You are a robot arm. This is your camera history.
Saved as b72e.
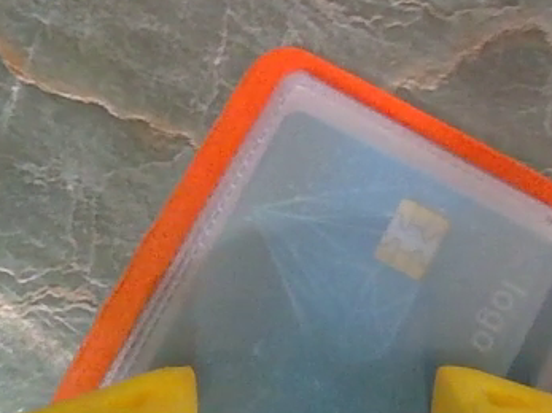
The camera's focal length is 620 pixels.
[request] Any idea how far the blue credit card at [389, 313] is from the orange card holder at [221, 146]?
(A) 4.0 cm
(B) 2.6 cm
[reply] A
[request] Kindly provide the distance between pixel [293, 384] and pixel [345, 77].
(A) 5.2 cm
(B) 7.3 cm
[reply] A
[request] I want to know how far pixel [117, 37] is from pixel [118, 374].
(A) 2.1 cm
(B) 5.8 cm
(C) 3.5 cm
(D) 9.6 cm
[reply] B
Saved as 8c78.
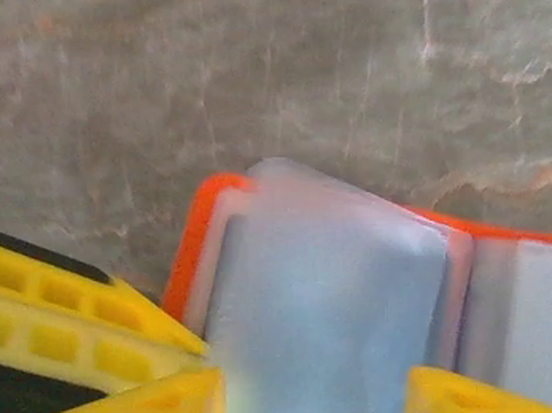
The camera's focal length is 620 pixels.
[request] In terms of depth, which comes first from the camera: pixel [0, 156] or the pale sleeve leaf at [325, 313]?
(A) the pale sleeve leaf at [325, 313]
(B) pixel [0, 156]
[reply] A
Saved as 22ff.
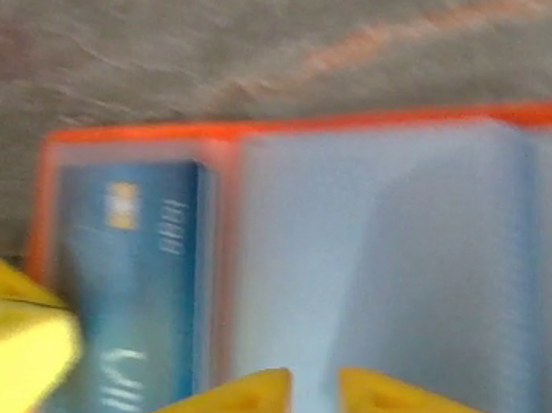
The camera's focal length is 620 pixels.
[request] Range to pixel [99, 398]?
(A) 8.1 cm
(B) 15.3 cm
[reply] B
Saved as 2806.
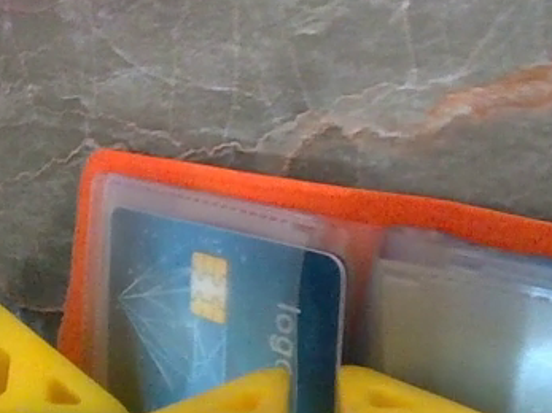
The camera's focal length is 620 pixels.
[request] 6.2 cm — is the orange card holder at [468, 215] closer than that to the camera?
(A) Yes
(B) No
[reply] B
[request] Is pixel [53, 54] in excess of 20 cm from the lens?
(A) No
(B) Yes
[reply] A
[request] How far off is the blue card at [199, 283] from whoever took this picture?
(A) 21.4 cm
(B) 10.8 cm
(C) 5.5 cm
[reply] B
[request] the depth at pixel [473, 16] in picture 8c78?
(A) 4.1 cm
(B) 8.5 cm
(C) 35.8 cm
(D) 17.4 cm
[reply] D
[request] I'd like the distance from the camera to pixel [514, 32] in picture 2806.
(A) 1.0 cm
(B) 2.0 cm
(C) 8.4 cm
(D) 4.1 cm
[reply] C
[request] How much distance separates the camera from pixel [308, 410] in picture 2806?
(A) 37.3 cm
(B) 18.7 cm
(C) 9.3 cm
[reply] C
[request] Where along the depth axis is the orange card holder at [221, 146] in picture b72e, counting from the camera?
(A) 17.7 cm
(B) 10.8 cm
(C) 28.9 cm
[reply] B
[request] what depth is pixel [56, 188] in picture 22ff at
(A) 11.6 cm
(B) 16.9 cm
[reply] B
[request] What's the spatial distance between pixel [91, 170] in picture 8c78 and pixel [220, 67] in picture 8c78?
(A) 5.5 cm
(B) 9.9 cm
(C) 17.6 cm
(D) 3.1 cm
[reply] A
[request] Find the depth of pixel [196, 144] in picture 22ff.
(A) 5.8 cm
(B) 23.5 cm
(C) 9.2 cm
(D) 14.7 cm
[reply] D
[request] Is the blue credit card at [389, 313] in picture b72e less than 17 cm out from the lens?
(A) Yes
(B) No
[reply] A
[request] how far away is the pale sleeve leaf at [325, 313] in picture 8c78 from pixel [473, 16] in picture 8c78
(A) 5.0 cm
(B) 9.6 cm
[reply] B
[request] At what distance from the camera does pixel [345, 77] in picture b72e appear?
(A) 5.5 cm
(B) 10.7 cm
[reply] B
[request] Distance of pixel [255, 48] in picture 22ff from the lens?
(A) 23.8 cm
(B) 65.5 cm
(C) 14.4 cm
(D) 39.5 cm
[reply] C
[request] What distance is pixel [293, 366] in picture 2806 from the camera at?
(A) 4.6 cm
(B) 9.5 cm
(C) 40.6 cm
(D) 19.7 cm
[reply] B
